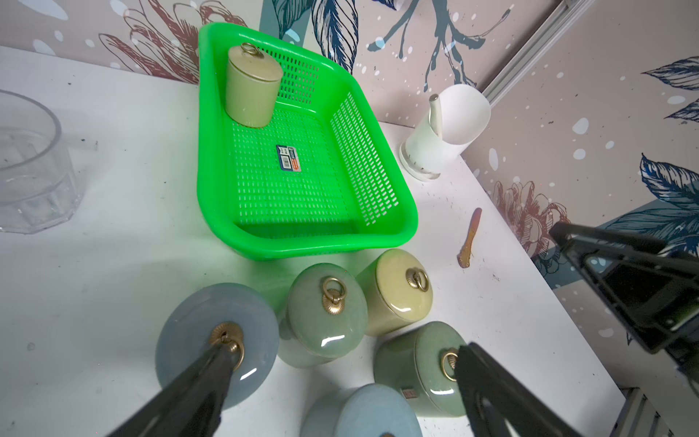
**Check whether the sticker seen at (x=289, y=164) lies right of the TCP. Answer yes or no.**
no

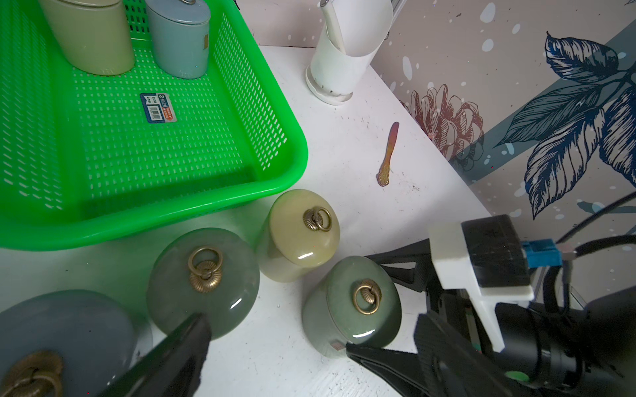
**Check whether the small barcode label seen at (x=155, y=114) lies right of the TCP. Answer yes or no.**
no

